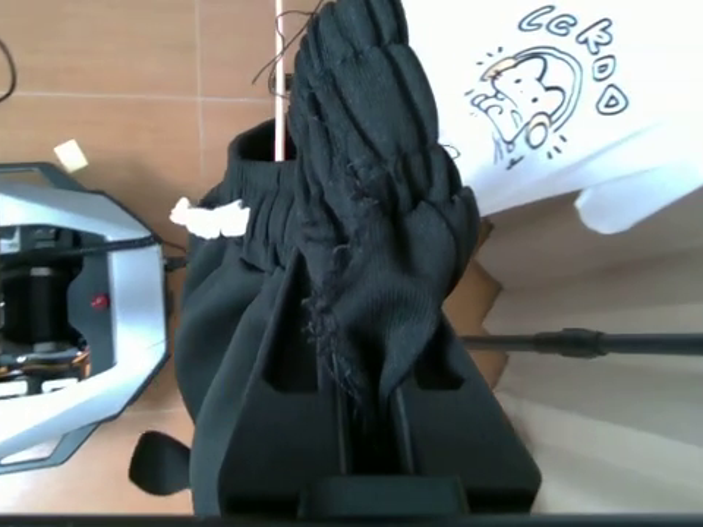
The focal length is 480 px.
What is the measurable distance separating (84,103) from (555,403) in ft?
4.552

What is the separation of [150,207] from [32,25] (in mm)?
561

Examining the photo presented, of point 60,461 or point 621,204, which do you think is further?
point 60,461

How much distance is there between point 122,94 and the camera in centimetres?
121.0

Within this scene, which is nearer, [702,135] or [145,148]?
[702,135]

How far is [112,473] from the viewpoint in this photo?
3.516 ft

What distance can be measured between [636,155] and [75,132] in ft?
3.979

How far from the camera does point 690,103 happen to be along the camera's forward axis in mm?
492

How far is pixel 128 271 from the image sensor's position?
0.897 metres

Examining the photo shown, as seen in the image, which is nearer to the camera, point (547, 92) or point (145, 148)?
point (547, 92)

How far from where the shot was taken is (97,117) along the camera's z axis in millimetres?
1185

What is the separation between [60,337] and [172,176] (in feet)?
1.672

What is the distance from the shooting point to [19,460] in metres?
0.809

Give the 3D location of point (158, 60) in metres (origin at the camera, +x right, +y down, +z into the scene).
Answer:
(-0.524, -0.554, 1.250)

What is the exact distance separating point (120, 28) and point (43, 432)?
3.399ft

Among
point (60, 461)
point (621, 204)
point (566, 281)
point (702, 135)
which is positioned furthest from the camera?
point (566, 281)

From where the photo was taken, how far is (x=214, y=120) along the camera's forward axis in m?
1.278

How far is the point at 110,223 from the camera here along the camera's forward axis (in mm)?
892

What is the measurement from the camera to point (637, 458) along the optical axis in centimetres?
95.8

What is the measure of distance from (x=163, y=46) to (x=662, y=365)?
139.2cm

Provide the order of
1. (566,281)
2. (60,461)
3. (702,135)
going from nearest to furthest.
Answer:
(702,135), (60,461), (566,281)

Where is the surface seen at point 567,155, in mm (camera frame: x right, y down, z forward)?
(264, -133, 605)

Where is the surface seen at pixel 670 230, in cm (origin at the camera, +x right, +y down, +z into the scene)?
(55.7, -5.8, 87.4)
